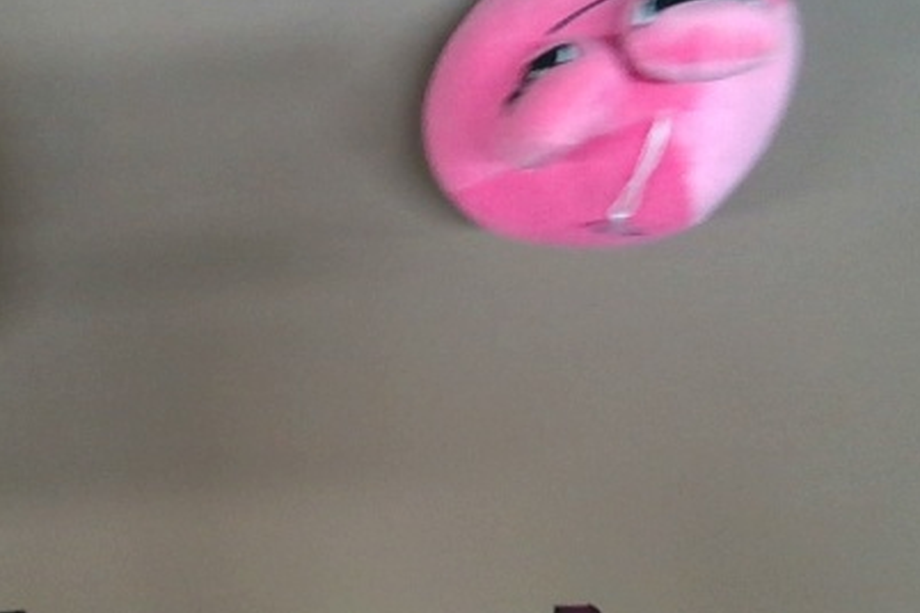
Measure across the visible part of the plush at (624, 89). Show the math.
Actual size ~ 17.2 cm
Endpoints: (429, 89), (790, 89)
Size in the image = 790 - 429 = 361 px
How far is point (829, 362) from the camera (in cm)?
57.8
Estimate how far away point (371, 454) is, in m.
0.63
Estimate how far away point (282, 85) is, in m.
0.54
